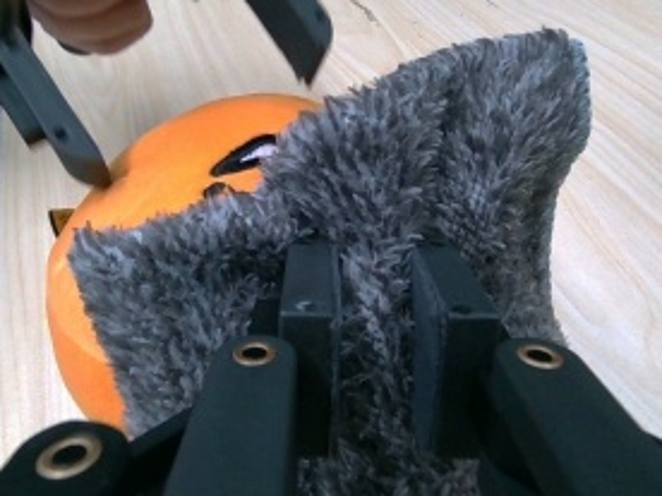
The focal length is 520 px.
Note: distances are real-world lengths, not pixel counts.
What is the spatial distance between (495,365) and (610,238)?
0.188 metres

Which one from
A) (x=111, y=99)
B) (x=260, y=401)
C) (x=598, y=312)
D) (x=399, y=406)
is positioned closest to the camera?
(x=260, y=401)

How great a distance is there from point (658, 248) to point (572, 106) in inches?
6.25

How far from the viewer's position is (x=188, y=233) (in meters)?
0.092

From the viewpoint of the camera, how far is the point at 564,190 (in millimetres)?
252

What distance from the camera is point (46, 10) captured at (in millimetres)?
188

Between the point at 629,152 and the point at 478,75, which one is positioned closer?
the point at 478,75

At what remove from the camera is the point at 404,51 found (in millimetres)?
341

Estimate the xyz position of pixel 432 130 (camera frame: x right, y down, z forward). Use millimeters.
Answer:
(19, -22, 96)

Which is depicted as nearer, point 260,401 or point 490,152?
point 260,401

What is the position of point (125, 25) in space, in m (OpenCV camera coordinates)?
(-0.084, -0.091, 0.207)

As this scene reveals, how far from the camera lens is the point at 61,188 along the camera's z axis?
0.285 m

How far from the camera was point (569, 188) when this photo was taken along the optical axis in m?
0.253

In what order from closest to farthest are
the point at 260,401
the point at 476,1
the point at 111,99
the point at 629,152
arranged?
the point at 260,401 < the point at 629,152 < the point at 111,99 < the point at 476,1

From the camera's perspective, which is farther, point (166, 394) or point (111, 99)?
point (111, 99)

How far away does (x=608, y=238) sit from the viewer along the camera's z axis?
232 mm

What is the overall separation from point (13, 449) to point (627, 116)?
32.8 cm

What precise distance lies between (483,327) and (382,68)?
0.284m

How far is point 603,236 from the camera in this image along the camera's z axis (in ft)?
0.765

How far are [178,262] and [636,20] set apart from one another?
36.9cm

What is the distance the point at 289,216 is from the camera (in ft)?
0.318

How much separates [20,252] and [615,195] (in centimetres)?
29.1

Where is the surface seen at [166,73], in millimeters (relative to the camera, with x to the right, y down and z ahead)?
(-113, -121, 351)
